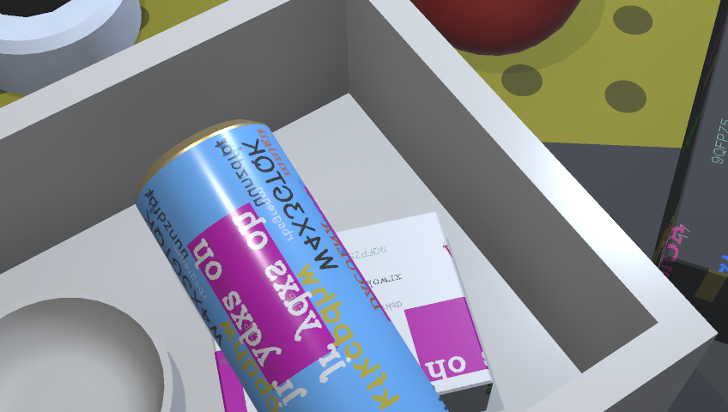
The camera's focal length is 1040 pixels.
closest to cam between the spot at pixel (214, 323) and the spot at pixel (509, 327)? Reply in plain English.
In the depth comparison of the spot at pixel (214, 323) and the spot at pixel (509, 327), the closer one is the spot at pixel (214, 323).
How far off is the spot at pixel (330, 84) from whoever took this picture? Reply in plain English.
The distance between the camera and the spot at pixel (330, 84) comes out to 44.1cm.
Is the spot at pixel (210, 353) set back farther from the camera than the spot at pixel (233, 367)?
yep
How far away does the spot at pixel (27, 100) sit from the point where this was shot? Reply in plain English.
From where the picture was taken, the spot at pixel (27, 100) is about 36.1cm away.
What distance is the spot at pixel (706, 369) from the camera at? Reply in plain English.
The camera depth at the spot at pixel (706, 369) is 38.7cm.
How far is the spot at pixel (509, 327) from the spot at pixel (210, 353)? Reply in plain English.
A straight line from the spot at pixel (509, 327) to the spot at pixel (210, 353) would be 11.3cm long.
